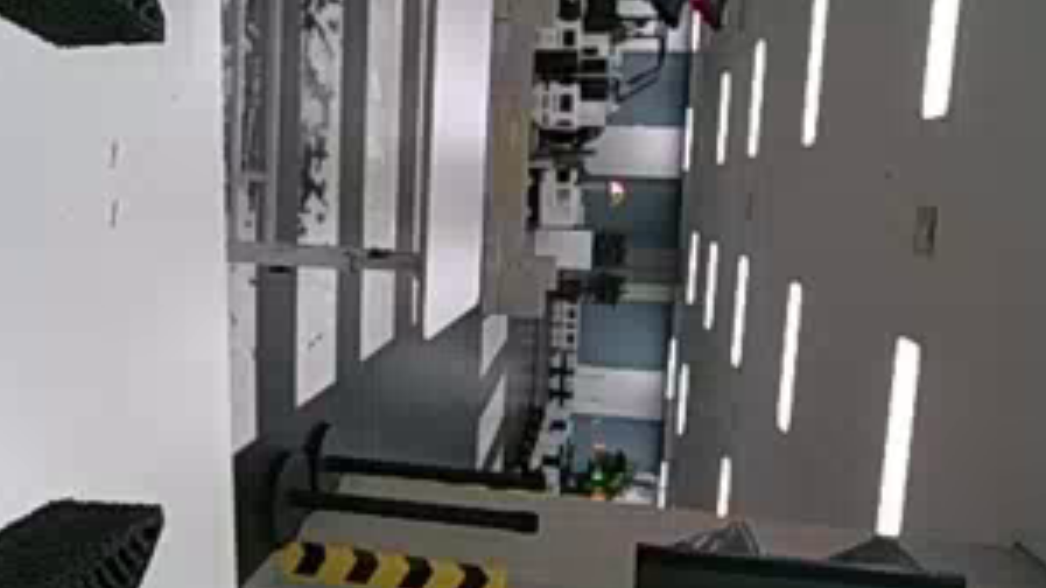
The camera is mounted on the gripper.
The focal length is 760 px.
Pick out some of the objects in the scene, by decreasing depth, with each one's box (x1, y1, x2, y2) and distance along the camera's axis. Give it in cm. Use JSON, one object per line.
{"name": "ceiling light", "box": [777, 284, 805, 434], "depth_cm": 642.2}
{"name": "ceiling light", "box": [878, 336, 924, 536], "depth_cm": 398.0}

